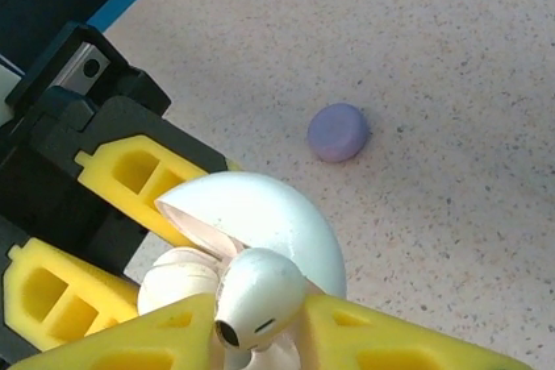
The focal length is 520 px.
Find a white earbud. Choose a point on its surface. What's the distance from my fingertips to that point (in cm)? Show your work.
Where the fingertips would meet: at (262, 319), depth ≈ 9.3 cm
White earbud: at (255, 296), depth ≈ 7.9 cm
Forward = object depth − fingertip depth = 7.9 − 9.3 = -1.4 cm
Right of the fingertips ≈ -0.1 cm
Down from the fingertips ≈ -0.9 cm
Straight-line distance = √(forward² + right² + down²) = √((-1.4)² + (-0.1)² + (-0.9)²) = 1.7 cm
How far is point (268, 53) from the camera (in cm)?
52.4
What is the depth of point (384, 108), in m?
0.419
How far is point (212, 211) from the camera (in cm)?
10.1
